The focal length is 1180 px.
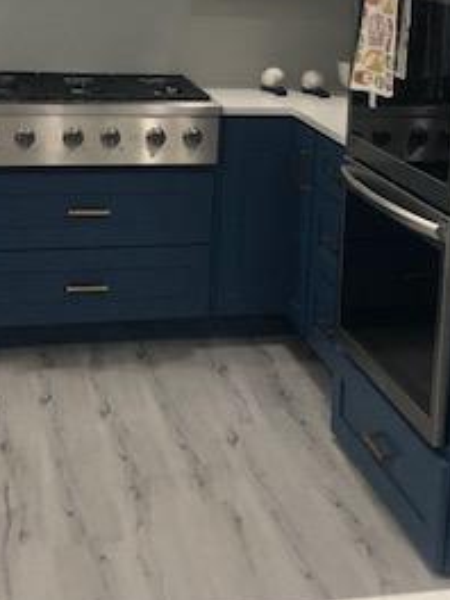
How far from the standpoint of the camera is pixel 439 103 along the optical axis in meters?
2.62

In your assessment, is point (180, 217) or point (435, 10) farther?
point (180, 217)

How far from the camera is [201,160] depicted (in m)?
4.03

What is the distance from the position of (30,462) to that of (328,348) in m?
1.02

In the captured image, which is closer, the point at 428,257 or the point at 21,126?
the point at 428,257

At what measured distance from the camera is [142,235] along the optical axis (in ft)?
13.3

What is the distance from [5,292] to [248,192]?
2.93ft

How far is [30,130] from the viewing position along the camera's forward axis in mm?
3826

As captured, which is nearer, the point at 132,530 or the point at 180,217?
the point at 132,530

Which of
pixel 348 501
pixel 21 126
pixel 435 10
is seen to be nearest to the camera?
pixel 435 10

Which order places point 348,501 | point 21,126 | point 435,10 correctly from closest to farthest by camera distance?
point 435,10, point 348,501, point 21,126

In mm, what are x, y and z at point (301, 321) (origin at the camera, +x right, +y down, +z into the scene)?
(265, 72, 4133)

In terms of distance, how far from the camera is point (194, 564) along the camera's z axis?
2.93 m

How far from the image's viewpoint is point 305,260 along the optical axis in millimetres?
4049

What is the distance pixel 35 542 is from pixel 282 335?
163 cm

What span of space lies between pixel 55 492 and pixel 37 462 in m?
0.18

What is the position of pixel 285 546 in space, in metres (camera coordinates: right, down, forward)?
(0.15, 0.60, 3.01)

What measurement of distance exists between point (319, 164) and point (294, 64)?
0.88 metres

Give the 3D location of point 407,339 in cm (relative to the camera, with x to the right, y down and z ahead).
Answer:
(45, 10, 290)

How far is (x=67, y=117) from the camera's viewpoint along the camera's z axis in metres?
3.84

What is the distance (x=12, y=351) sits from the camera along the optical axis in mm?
4162

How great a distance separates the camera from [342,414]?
11.4 ft

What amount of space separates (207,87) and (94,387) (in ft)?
4.25
